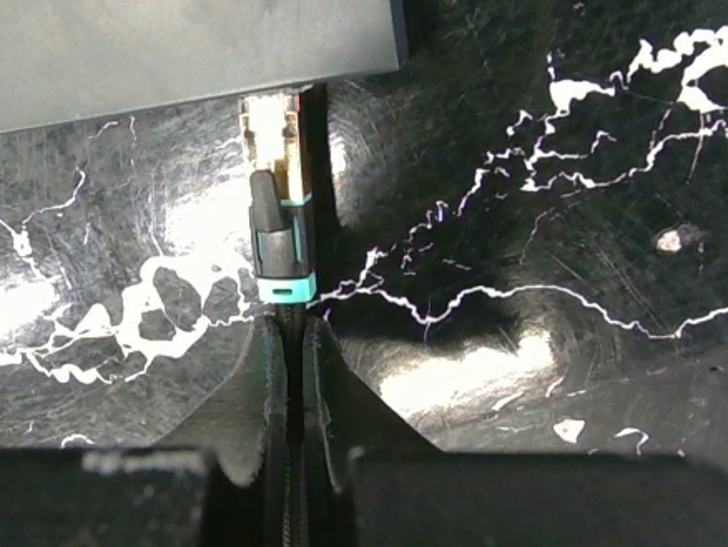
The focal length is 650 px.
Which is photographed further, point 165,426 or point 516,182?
point 165,426

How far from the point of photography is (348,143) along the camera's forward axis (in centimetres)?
13.8

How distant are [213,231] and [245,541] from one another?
0.353 ft

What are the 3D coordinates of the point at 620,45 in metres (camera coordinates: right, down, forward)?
(0.048, -0.043, 0.124)

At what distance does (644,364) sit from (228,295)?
0.311 ft

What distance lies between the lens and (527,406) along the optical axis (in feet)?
0.510

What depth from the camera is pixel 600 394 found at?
0.498ft

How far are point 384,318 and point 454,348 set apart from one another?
0.017 m

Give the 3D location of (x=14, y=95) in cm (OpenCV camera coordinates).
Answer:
(-6.6, -3.4, 11.6)

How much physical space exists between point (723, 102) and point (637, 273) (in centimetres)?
3.7

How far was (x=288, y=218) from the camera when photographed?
13.0cm

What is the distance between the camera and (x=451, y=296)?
148 mm

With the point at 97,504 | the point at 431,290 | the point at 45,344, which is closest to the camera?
the point at 97,504

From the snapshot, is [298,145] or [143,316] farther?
[143,316]

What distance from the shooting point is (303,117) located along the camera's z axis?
127 millimetres

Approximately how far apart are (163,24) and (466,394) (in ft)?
0.341

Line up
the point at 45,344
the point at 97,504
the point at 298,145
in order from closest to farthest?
the point at 97,504, the point at 298,145, the point at 45,344

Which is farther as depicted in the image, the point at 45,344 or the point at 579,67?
the point at 45,344

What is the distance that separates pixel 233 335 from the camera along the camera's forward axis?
0.522 feet

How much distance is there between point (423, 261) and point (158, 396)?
0.261ft

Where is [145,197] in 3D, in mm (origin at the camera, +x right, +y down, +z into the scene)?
(-51, -18, 149)

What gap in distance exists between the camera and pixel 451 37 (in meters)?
0.127

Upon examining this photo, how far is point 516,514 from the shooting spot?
3.3 centimetres
